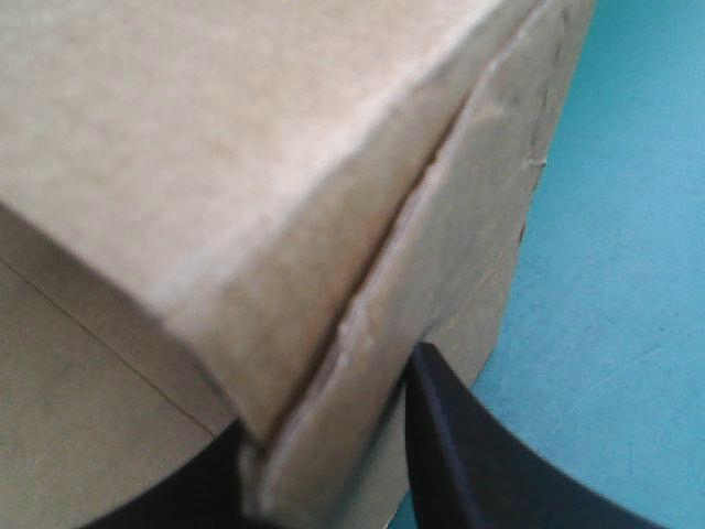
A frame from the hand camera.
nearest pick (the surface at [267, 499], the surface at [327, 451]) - the surface at [267, 499]
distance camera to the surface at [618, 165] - 279 mm
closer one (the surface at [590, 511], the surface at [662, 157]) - the surface at [590, 511]
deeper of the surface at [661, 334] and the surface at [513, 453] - the surface at [661, 334]
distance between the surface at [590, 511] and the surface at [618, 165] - 253 mm
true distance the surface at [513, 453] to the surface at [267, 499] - 35 mm
